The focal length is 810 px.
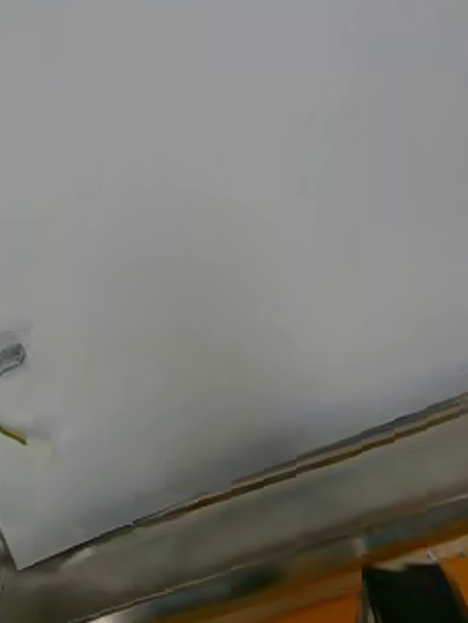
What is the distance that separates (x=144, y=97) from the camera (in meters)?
0.204

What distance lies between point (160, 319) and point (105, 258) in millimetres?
24

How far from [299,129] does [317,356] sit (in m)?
0.065

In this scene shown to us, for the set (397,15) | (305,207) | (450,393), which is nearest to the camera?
(397,15)

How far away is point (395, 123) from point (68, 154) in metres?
0.086

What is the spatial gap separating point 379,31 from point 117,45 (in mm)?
66

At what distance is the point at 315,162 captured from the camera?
21.1cm

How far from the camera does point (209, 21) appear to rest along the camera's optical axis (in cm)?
19.6

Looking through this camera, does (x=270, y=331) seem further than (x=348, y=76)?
Yes

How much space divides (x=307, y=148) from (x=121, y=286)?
6.4 cm

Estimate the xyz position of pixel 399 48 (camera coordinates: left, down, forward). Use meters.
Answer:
(-0.042, -0.066, 0.198)

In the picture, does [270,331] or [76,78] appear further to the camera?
[270,331]

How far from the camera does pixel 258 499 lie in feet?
0.793

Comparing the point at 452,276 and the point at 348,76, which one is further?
the point at 452,276

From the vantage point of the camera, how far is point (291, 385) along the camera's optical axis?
0.777ft

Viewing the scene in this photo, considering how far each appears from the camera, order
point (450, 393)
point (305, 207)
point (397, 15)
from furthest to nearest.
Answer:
point (450, 393) → point (305, 207) → point (397, 15)

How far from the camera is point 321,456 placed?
24.3 cm

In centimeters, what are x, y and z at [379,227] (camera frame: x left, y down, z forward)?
(-3.9, -2.3, 21.8)

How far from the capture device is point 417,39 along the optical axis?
197 mm

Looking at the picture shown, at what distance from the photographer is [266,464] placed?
24.8 cm

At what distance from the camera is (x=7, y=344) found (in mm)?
235

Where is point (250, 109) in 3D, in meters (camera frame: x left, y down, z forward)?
(-0.004, -0.052, 0.205)

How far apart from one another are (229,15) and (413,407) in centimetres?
12.1
